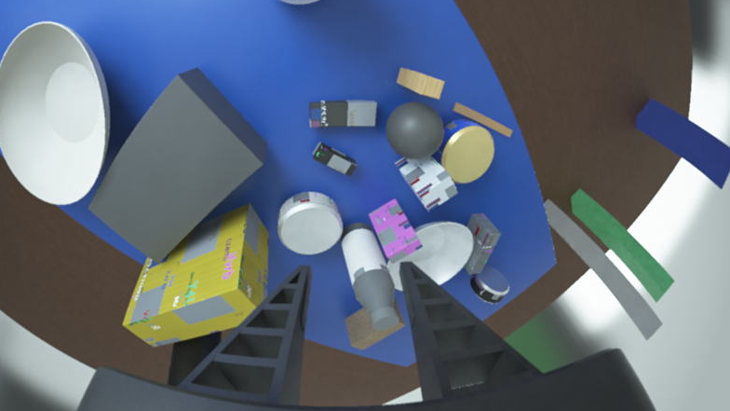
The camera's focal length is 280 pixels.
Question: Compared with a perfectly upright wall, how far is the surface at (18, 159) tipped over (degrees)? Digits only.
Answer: 26

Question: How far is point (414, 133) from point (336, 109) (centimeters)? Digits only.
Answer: 9

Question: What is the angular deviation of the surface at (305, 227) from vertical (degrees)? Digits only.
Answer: 90

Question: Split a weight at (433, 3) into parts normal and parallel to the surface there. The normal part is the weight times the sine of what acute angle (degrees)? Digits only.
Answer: 90

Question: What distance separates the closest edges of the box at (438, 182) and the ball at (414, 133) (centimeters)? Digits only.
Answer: 1

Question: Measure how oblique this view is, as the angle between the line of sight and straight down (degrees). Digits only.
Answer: 37

